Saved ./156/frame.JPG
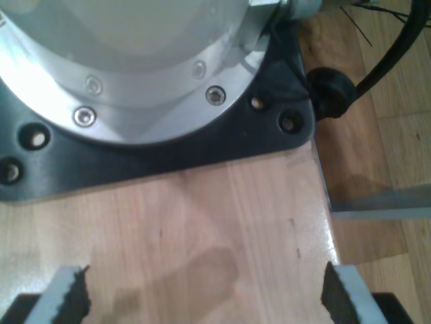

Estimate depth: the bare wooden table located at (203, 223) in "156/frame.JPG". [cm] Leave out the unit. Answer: 17.8
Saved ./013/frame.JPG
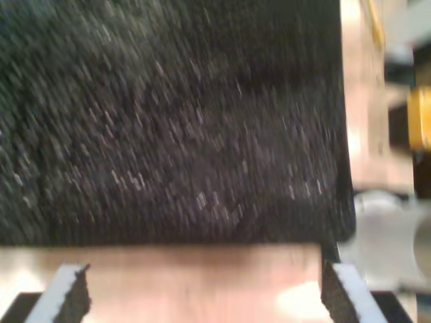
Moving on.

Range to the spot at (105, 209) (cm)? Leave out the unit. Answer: 33.7
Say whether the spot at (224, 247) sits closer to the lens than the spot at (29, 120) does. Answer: nope
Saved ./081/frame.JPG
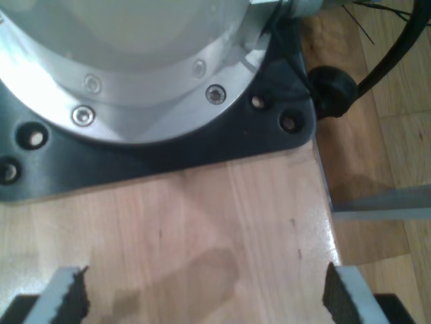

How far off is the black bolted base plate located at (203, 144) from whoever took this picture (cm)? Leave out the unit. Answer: 16.6
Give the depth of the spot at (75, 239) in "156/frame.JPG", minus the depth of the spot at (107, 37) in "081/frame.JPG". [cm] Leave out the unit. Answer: 8.5
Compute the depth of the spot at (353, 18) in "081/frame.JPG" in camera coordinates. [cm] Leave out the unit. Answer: 110.2
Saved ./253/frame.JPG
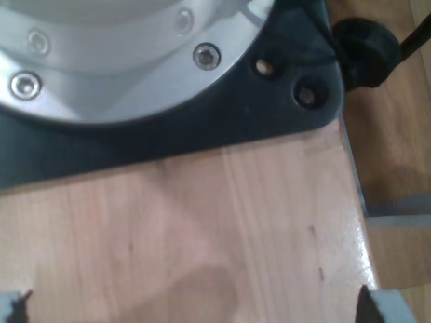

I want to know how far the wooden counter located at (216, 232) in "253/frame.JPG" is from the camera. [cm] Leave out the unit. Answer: 17.9
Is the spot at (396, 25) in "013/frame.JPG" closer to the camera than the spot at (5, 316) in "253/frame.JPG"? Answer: nope
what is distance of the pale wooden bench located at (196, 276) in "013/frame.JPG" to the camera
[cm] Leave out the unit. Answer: 44.9
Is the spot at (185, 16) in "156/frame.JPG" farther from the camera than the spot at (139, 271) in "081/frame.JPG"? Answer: nope
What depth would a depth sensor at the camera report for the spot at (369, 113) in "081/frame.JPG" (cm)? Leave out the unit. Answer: 108.3
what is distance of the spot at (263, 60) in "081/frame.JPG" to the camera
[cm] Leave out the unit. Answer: 17.3
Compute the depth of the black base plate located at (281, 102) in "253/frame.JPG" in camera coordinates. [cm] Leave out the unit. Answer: 18.0
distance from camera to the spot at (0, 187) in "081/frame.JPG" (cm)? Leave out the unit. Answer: 16.3
